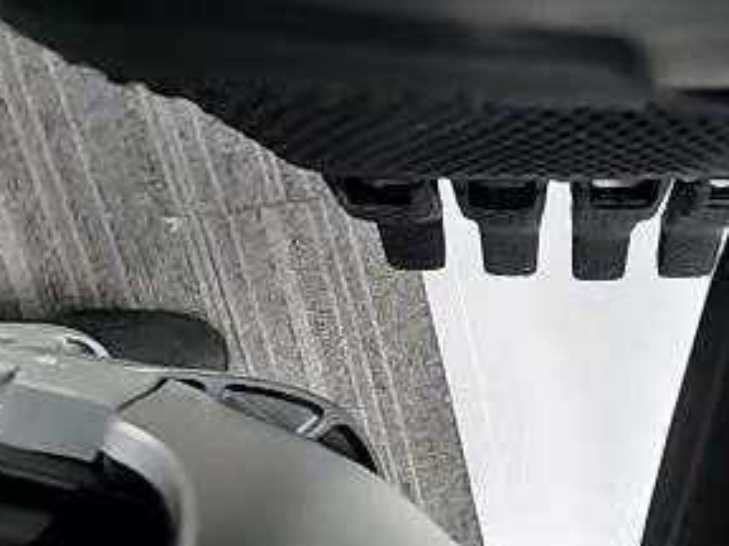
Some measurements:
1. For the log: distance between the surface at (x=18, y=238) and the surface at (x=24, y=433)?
approx. 0.48 m
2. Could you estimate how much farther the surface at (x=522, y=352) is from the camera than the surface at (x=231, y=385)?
approx. 0.24 m
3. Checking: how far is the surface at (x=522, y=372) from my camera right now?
approx. 0.44 m
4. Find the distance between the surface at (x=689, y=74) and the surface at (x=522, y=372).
approx. 0.40 m
